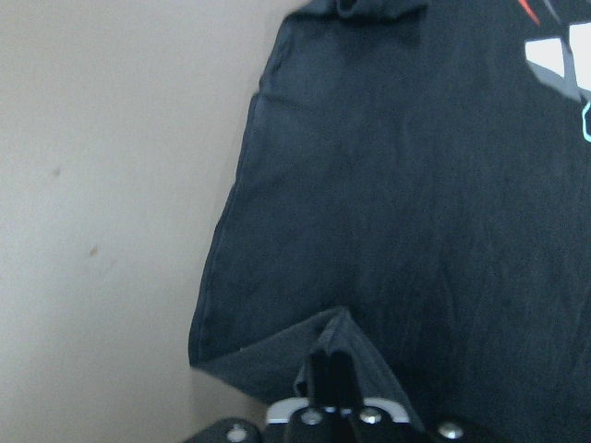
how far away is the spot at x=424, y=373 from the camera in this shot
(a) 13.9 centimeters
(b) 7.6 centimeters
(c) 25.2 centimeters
c
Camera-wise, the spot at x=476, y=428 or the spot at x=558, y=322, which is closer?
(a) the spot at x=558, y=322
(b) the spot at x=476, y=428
b
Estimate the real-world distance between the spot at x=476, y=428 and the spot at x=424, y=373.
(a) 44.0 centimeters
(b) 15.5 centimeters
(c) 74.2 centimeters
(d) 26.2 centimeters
b
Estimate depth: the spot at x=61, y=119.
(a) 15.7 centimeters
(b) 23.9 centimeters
b
